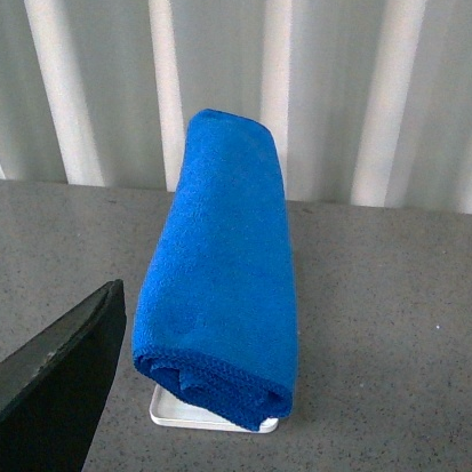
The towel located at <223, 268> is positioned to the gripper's left.
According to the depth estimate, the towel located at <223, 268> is thirty-one centimetres from the camera.
